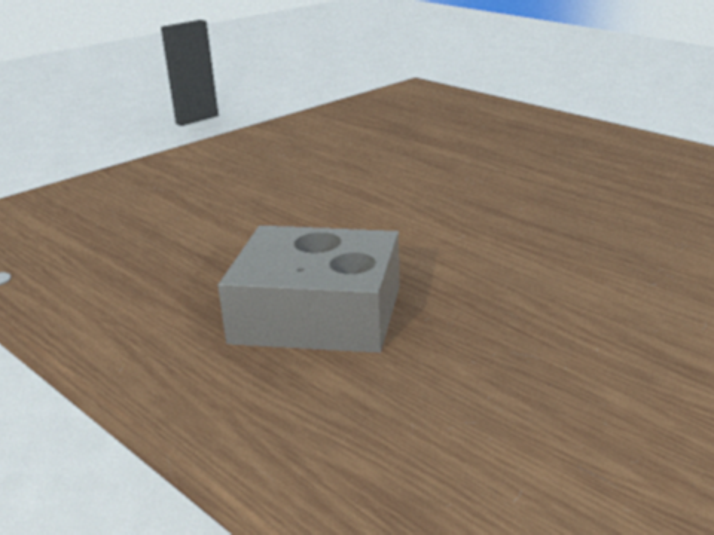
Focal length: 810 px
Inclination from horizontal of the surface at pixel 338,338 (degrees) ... 90
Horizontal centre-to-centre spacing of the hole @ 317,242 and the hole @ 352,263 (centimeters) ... 4
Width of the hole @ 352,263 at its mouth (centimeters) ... 3
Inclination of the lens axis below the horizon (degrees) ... 28
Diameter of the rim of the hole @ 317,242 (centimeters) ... 3
